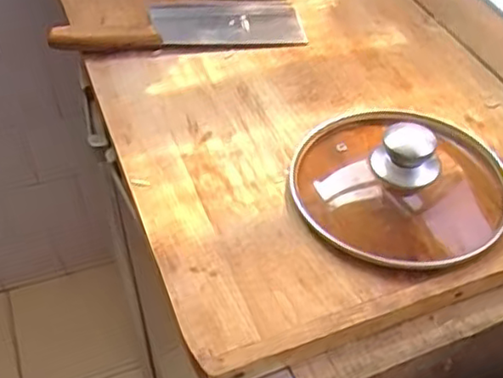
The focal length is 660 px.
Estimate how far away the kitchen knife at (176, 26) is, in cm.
80.6
